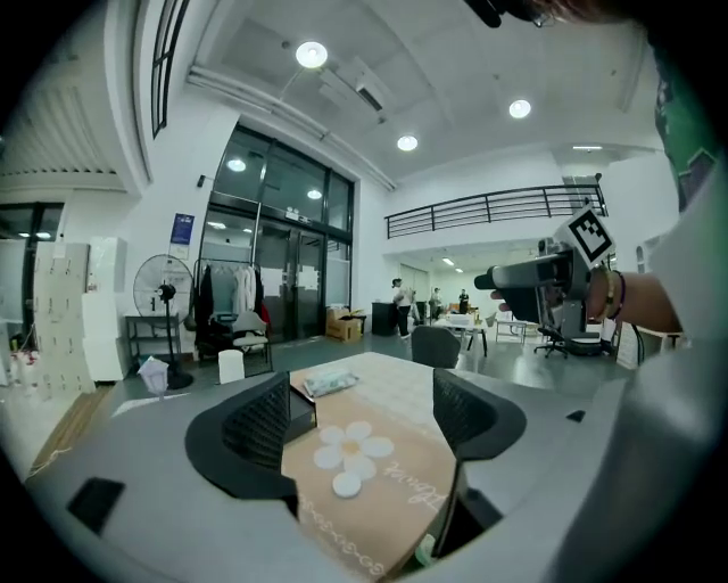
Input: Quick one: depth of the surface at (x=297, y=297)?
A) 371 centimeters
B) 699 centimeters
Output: A
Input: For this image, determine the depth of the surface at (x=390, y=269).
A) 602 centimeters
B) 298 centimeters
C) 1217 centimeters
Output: A
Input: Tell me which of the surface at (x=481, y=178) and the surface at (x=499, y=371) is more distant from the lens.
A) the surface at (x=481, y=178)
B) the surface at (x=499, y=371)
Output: A
